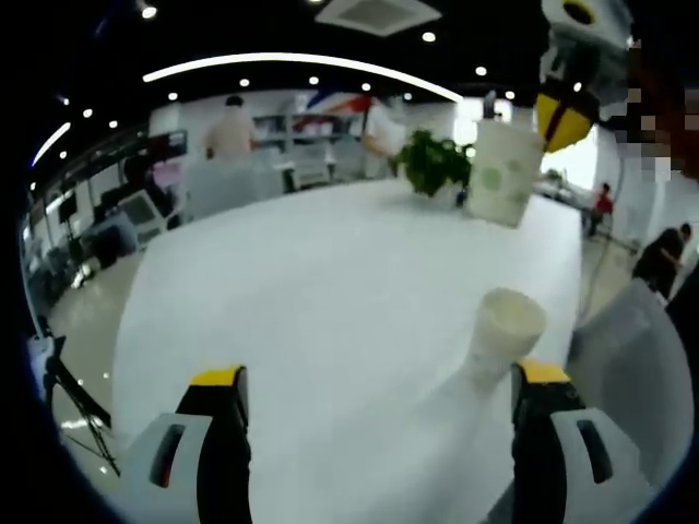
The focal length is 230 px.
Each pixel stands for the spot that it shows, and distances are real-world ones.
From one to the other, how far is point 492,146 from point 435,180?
2.196 ft

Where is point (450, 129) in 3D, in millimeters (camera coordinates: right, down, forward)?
(1991, -3592, 4978)

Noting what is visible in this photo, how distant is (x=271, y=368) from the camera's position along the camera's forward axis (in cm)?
25.5

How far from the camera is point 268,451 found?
6.33 inches

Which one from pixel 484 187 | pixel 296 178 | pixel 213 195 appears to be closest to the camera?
pixel 484 187

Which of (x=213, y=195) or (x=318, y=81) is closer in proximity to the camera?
(x=213, y=195)

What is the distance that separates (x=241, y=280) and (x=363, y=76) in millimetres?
6614

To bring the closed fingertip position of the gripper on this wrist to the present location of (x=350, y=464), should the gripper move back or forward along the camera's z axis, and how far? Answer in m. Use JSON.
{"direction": "forward", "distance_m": 0.036}

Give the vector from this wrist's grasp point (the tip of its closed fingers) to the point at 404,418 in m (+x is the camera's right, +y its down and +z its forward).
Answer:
(0.036, 0.107, 0.082)

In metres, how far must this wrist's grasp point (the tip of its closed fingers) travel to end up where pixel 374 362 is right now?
0.163

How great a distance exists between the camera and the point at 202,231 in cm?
67.7

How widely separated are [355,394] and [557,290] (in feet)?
1.547

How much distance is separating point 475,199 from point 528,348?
148 mm

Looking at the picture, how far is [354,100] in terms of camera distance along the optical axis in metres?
4.926

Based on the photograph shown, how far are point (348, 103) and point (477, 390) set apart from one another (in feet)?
21.160

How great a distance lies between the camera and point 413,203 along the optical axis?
92.4 cm

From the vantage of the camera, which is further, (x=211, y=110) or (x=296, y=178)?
(x=211, y=110)

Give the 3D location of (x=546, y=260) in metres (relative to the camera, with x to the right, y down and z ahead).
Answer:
(0.486, -0.024, 0.521)

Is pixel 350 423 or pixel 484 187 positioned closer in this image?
pixel 484 187

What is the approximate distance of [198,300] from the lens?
0.355 meters

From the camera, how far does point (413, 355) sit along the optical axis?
28.3 centimetres

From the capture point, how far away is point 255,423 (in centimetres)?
18.6

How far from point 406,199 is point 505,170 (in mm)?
876

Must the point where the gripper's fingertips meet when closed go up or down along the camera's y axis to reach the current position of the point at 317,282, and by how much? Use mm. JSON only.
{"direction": "up", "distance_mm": 26}

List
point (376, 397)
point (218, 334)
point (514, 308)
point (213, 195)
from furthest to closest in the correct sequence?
point (213, 195) > point (218, 334) > point (376, 397) > point (514, 308)

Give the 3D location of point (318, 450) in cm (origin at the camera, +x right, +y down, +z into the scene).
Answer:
(-5.3, 17.6, 17.1)

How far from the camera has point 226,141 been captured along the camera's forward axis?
65.97 inches
